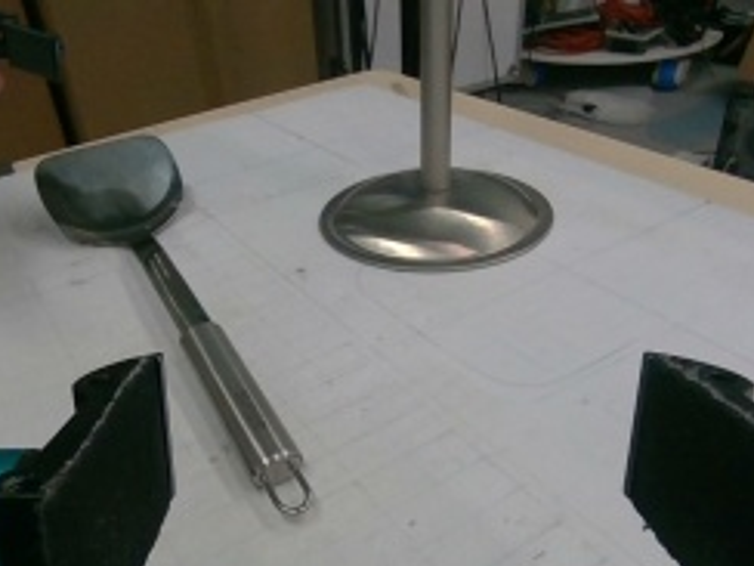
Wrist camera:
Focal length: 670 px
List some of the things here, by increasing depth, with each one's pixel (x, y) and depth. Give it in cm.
1. metal stand: [434, 214]; 40.7 cm
2. metal spatula: [118, 193]; 44.8 cm
3. cardboard box: [131, 63]; 159.2 cm

